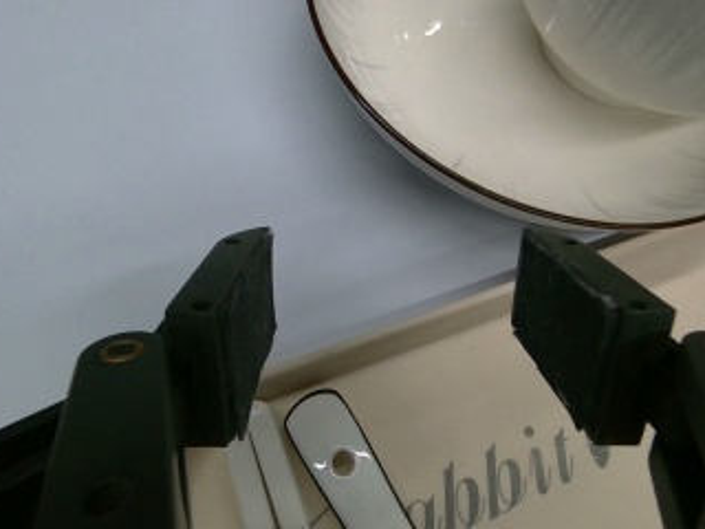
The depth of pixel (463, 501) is 5.0 inches.
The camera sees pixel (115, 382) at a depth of 2.5 inches.
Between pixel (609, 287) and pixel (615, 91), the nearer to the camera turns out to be pixel (609, 287).
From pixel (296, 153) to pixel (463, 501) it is 4.7 inches.
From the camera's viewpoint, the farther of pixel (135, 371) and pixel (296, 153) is pixel (296, 153).
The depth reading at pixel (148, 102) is 6.6 inches.
